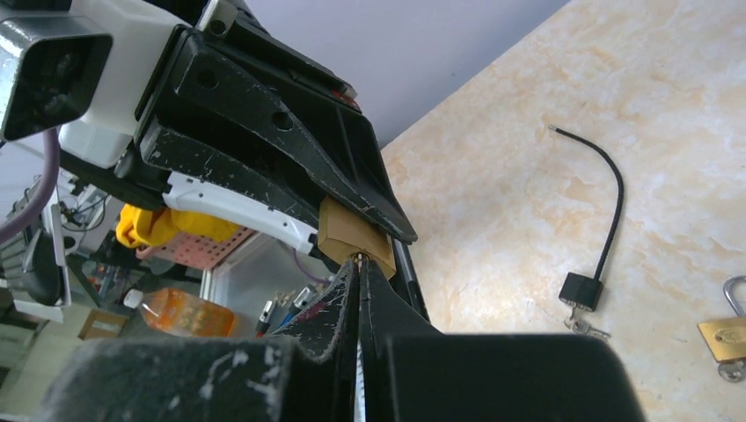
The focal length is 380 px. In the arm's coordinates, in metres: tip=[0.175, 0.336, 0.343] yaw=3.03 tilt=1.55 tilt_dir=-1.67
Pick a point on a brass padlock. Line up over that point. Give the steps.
Brass padlock: pixel (723, 331)
Going straight down, the gripper lands at: (581, 409)
Error right in the picture ≈ 0.128 m
Error up in the picture ≈ 0.038 m
Picture right, in the arm's axes = (cos(yaw), sin(yaw)) = (cos(3.03), sin(3.03)) = (-0.994, 0.111)
Picture up, in the arm's axes = (-sin(yaw), cos(yaw)) = (-0.111, -0.994)
Move = error right × picture right + error up × picture up = 0.128 × (-0.994, 0.111) + 0.038 × (-0.111, -0.994) = (-0.131, -0.024) m
New position = tip + move = (0.175, 0.336) + (-0.131, -0.024) = (0.044, 0.312) m
Distance to move = √((-0.131)² + (-0.024)²) = 0.133 m
Already lined up (within 0.02 m)? 0.133 ≥ 0.02, so no
